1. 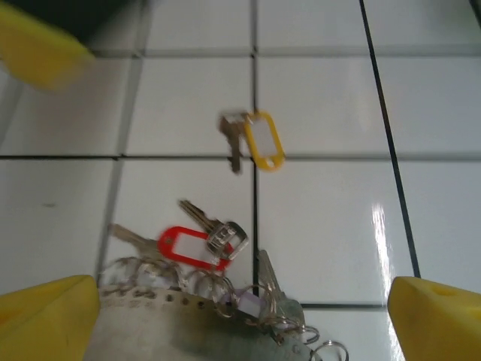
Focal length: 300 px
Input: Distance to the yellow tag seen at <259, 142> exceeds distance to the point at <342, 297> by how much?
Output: The yellow tag seen at <259, 142> is 1.6 inches farther back.
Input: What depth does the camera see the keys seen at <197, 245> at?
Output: Around 7.7 inches.
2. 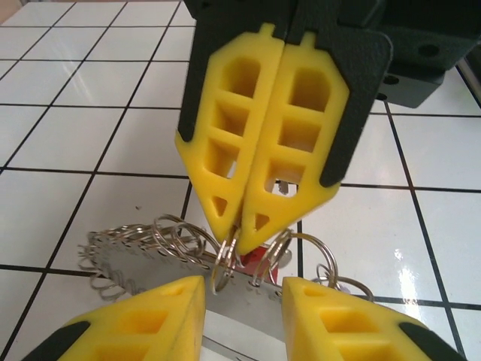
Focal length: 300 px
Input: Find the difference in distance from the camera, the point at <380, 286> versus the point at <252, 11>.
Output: It's 5.3 inches farther away.
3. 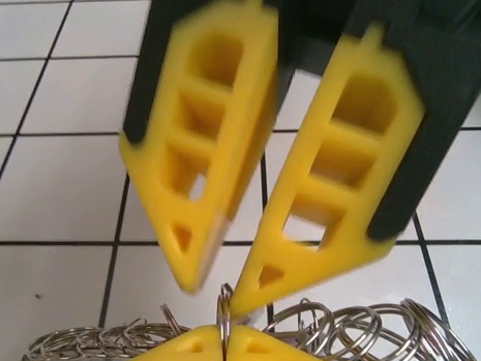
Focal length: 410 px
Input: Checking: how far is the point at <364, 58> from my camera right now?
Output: 3.0 inches.
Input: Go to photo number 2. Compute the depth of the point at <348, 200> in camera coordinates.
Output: I'd say 10.3 inches.
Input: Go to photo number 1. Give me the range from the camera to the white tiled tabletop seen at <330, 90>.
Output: Roughly 9.4 inches.
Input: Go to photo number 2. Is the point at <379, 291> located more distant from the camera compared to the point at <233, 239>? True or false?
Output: true
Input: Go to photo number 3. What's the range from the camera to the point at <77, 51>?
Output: About 15.5 inches from the camera.
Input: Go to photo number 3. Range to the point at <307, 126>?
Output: About 3.2 inches from the camera.
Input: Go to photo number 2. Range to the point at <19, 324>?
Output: Maybe 8.4 inches.
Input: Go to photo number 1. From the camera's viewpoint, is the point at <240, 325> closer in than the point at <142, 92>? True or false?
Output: true
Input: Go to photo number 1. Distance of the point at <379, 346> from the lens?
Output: About 6.7 inches.
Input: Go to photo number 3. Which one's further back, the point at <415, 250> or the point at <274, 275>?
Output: The point at <415, 250> is deeper.
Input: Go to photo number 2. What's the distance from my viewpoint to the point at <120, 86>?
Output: Roughly 15.0 inches from the viewpoint.
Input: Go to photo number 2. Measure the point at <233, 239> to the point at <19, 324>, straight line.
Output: roughly 8.4 inches
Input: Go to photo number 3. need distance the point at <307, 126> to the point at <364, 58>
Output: 0.6 inches
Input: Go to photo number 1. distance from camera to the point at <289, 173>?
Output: It's roughly 8.4 inches from the lens.
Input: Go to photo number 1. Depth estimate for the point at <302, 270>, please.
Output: About 7.4 inches.
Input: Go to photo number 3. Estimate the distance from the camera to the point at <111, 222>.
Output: Close to 10.9 inches.
